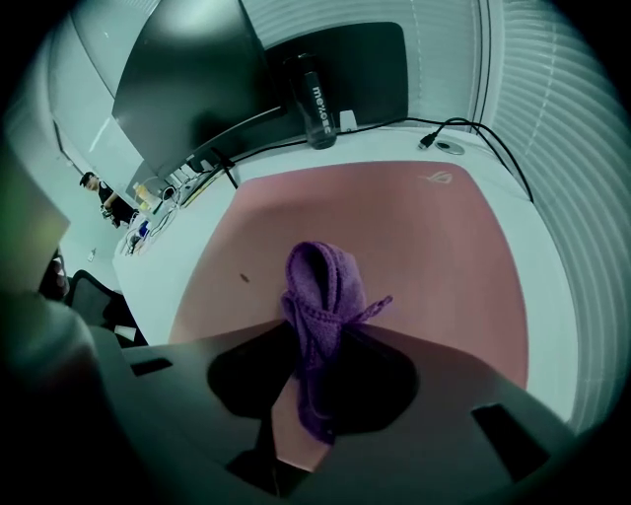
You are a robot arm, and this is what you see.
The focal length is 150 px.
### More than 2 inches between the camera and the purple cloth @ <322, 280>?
Yes.

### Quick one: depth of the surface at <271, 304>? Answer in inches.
Approximately 6.0 inches.

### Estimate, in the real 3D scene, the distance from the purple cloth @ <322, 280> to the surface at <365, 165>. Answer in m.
Approximately 0.235 metres.

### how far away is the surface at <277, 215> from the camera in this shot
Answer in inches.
Approximately 8.7 inches.

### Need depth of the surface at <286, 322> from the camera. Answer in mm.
Approximately 89 millimetres.

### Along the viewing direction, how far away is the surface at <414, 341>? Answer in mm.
Approximately 62 millimetres.

